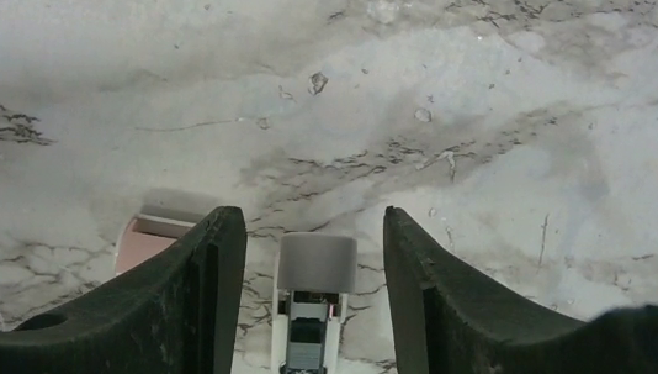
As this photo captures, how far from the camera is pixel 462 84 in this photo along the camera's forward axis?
0.197 m

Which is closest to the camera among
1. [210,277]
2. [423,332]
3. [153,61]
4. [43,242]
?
[423,332]

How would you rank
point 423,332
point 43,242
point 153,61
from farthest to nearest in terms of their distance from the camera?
point 43,242 → point 153,61 → point 423,332

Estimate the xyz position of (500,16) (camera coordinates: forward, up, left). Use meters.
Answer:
(0.189, 0.062, -0.062)

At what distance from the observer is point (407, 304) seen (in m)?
0.104

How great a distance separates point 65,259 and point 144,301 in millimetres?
152

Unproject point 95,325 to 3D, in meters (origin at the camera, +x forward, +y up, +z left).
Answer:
(0.071, -0.018, 0.030)

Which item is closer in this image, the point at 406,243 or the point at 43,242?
the point at 406,243

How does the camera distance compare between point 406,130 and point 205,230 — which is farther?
point 406,130

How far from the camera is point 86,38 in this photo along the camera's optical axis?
7.34 inches

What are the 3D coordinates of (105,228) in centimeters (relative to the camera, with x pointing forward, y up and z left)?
(21.1, -1.6, 8.8)

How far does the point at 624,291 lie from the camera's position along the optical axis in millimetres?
228

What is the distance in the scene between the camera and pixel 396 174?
0.207m

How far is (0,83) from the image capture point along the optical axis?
0.626 ft

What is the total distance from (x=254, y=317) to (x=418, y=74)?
0.390 ft

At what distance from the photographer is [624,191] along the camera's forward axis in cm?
21.3

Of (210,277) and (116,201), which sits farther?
(116,201)

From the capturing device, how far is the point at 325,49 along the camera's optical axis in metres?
0.191

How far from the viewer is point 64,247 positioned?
213 millimetres

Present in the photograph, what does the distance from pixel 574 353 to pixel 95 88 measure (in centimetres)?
19.0

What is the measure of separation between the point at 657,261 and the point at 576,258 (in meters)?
0.036

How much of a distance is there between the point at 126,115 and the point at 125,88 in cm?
1.0

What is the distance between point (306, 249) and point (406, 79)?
8.4 cm
